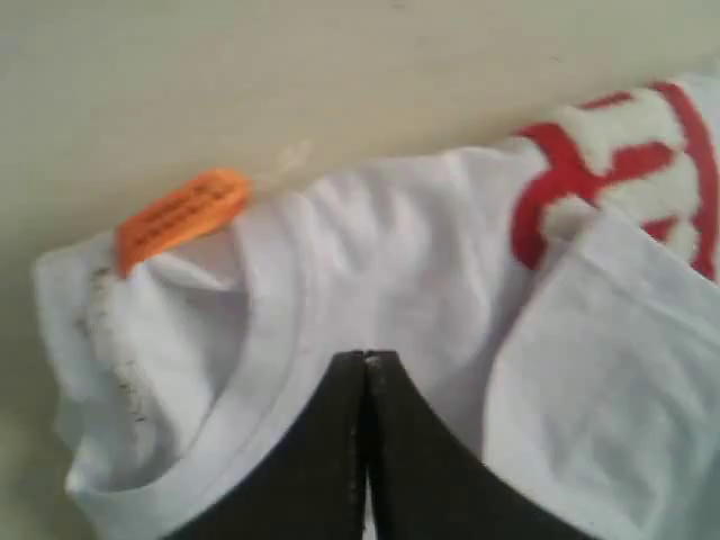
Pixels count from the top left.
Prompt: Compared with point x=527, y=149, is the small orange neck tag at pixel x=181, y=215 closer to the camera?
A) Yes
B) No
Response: A) Yes

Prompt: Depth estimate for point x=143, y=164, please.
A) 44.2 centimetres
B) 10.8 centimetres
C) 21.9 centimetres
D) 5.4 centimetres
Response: C) 21.9 centimetres

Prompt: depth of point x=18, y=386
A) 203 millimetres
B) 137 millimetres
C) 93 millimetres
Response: A) 203 millimetres

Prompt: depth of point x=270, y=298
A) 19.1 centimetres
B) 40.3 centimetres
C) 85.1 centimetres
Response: A) 19.1 centimetres

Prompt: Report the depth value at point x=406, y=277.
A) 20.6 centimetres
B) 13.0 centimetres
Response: A) 20.6 centimetres

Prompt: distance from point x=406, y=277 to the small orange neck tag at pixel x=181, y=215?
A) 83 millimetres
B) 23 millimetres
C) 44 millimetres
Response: A) 83 millimetres

